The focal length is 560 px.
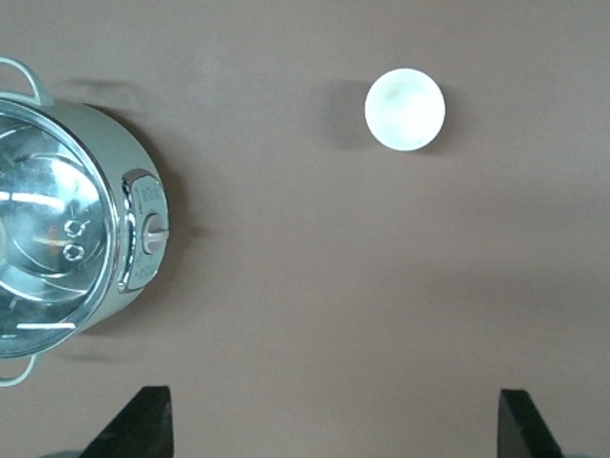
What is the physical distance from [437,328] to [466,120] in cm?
23.9

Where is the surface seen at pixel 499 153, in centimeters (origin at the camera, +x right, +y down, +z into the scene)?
(21.6, -8.4, 59.5)

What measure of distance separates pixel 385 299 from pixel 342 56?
0.278 metres

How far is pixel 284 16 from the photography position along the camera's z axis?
1.980 feet

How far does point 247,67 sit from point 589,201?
0.410m

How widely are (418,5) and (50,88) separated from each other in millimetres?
419

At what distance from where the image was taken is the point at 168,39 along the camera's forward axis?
2.046 ft

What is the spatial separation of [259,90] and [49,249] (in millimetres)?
275

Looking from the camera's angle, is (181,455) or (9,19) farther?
(181,455)

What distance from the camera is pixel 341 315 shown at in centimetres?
64.5

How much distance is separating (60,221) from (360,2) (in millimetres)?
390

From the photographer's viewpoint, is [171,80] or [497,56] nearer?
[497,56]

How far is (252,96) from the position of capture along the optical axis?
621 millimetres

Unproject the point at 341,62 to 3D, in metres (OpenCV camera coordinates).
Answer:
(0.041, -0.183, 0.603)

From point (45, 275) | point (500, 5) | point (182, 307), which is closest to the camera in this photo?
point (500, 5)

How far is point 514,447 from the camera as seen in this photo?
0.425 ft

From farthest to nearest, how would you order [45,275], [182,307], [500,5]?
[182,307], [45,275], [500,5]

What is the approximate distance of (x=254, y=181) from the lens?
0.635 meters

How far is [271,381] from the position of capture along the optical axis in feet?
2.190

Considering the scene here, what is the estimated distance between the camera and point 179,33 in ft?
2.037

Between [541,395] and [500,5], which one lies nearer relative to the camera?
[500,5]

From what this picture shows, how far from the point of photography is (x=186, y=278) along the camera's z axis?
2.172 ft

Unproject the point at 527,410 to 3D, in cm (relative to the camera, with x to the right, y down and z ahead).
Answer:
(5.4, 4.4, 13.1)
